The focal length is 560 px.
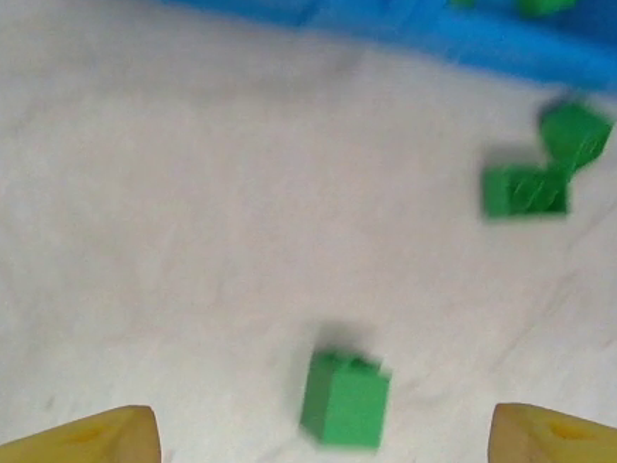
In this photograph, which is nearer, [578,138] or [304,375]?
[304,375]

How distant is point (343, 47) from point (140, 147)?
0.12 m

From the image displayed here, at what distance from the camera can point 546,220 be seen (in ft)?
1.15

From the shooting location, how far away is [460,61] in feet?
0.98

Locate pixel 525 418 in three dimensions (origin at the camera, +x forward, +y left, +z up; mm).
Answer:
(81, -32, -27)

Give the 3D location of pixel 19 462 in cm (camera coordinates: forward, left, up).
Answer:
(7.2, 3.7, -3.0)

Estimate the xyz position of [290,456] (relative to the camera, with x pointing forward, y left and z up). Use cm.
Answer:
(29.1, 0.9, -11.7)

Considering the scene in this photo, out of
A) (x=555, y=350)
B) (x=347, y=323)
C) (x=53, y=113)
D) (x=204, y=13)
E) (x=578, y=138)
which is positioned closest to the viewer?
(x=53, y=113)

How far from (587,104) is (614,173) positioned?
60 mm

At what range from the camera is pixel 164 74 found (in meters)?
0.27

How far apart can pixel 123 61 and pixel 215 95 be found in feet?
0.15

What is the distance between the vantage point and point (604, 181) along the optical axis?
0.37 metres

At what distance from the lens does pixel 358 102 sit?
30.8 cm

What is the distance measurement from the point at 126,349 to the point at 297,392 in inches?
3.55

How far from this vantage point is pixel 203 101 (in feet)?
0.92

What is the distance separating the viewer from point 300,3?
24.8 cm

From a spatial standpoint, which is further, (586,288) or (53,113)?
(586,288)

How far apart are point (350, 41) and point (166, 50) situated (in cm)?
10.1

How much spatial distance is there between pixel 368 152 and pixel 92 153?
0.14 m

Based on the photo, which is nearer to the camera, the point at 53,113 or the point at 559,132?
the point at 53,113

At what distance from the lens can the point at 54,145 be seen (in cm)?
25.6

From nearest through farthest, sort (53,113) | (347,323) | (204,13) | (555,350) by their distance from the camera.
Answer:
(53,113)
(204,13)
(347,323)
(555,350)

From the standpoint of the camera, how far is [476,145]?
1.097 feet
